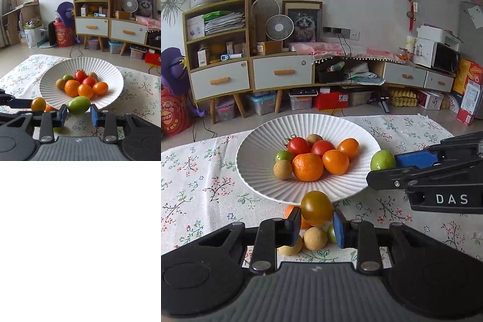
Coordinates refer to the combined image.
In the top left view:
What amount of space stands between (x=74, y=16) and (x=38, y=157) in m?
1.32

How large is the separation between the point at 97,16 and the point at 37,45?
1000mm

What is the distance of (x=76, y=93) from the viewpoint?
0.25 metres

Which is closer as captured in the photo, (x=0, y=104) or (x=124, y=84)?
(x=0, y=104)

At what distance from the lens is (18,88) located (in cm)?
31.6

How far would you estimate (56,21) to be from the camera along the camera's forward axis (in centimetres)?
126.2

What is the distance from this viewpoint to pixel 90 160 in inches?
1.59

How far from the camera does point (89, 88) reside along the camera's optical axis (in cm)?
23.2

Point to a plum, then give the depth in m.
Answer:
(78,105), 0.134 m

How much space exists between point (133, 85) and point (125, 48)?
0.97m

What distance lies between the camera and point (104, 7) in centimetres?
100.7

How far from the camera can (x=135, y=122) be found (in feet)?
0.25

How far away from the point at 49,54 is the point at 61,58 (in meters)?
0.91

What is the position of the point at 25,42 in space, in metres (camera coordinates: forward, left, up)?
(1.595, 0.933, 0.643)

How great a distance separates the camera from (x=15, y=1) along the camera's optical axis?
1.53 meters

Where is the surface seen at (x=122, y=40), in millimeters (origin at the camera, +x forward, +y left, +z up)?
(1003, -424, 413)

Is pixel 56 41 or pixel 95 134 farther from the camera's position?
pixel 56 41

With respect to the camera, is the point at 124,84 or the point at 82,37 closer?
the point at 124,84
